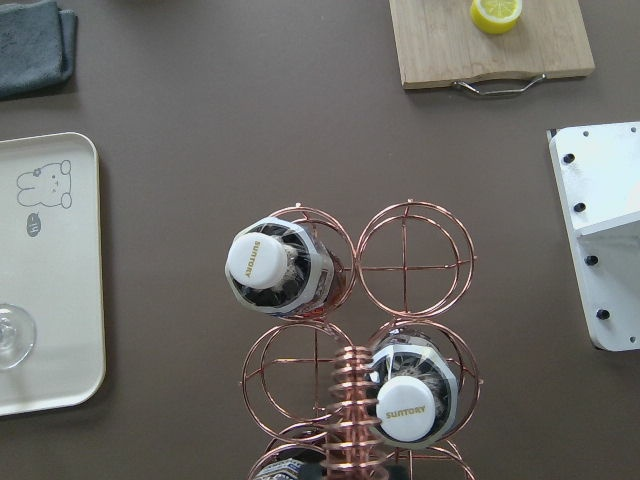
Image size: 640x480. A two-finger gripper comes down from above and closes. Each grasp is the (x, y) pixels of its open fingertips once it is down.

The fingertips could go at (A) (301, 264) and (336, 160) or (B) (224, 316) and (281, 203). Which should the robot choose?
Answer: B

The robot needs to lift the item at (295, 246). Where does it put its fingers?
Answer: [[262, 326], [293, 210]]

